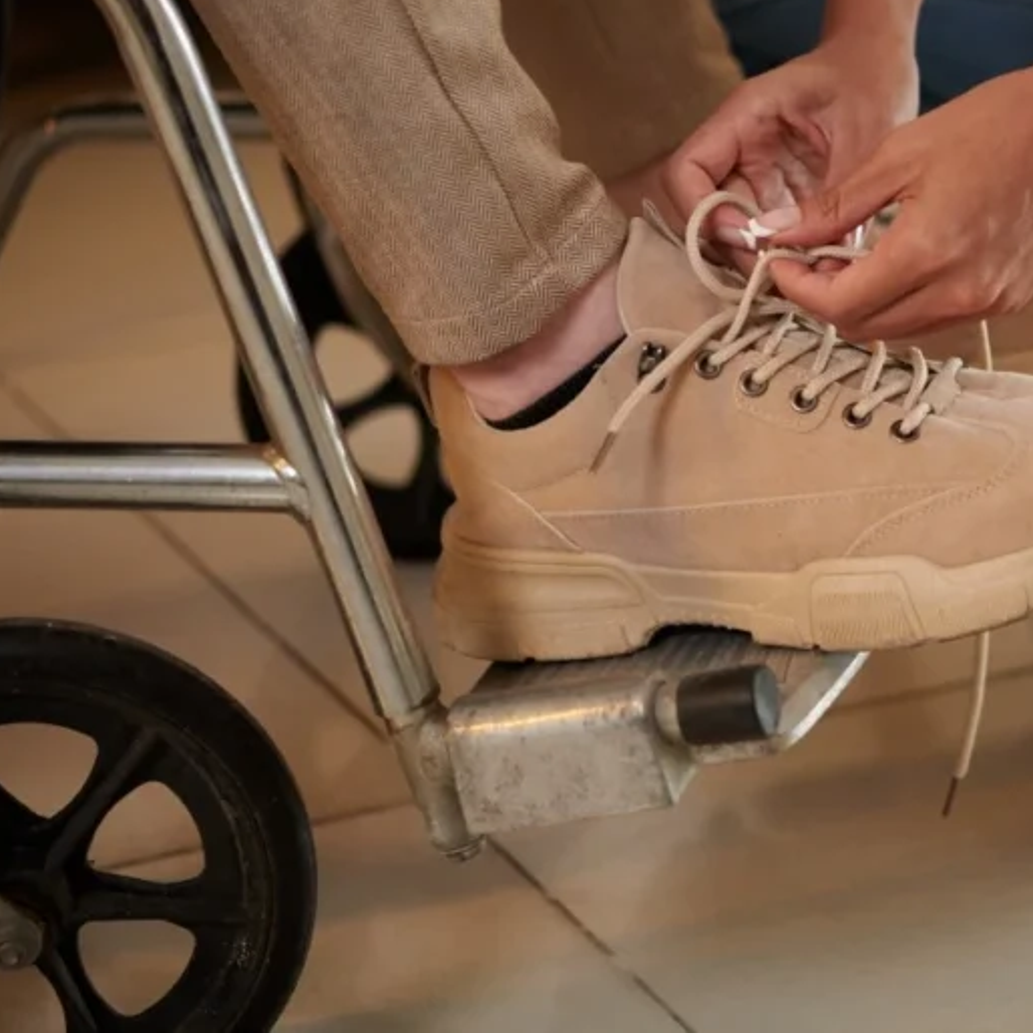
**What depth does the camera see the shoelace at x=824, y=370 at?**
about 1.133 m

